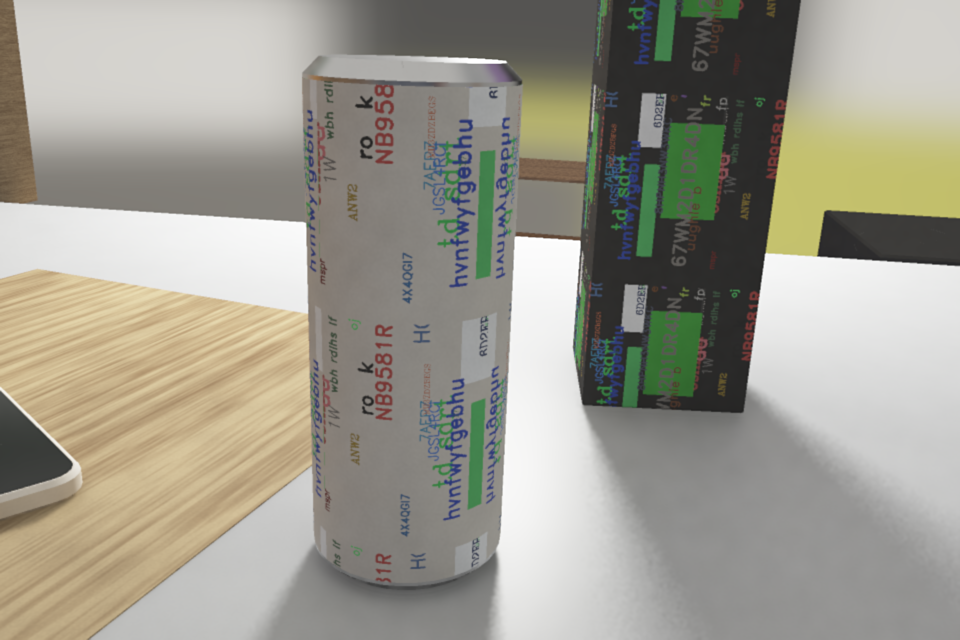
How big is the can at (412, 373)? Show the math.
True size: about 13.2 cm
Endpoints: (412, 56), (412, 589)
Apparent size = 589 - 56 = 533 px
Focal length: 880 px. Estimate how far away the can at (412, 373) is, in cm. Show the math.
Depth = focal length * true size / apparent size = 880 * 13.2 / 533 = 21.8 cm
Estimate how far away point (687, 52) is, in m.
0.308
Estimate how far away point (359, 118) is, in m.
0.191
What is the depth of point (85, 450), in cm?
29.9
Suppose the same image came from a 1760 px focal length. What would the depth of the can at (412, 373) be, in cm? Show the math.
Depth = focal length * true size / apparent size = 1760 * 13.2 / 533 = 43.6 cm
